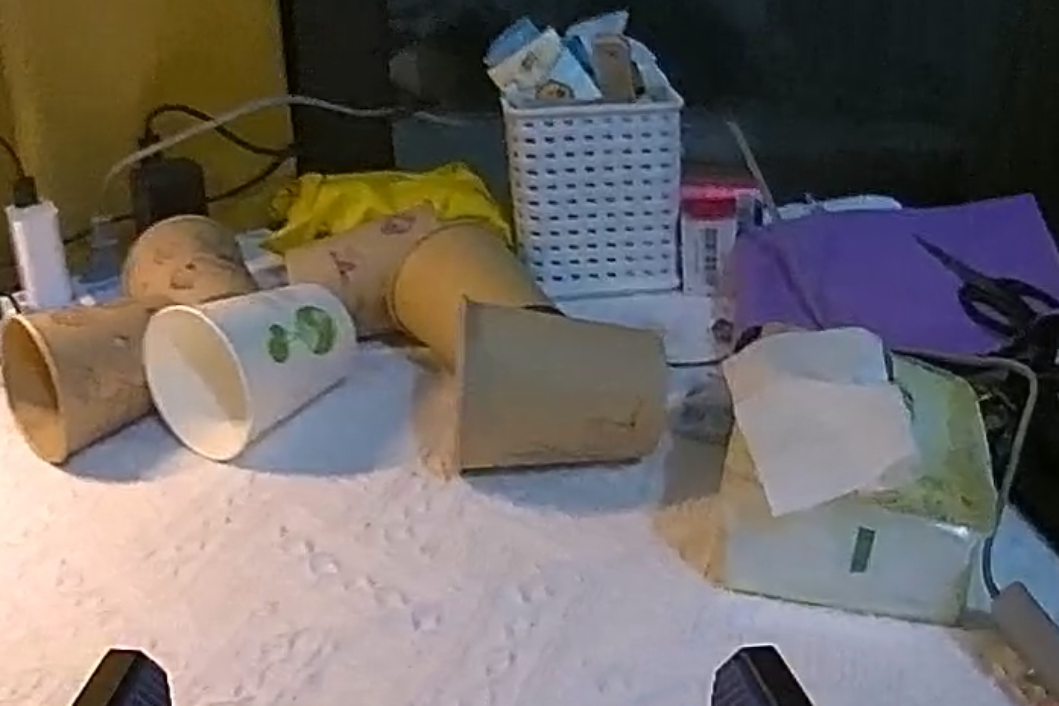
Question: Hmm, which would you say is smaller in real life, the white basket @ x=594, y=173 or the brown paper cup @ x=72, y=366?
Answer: brown paper cup

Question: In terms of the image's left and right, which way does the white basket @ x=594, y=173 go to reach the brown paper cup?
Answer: left

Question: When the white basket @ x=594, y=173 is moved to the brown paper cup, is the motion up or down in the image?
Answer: down

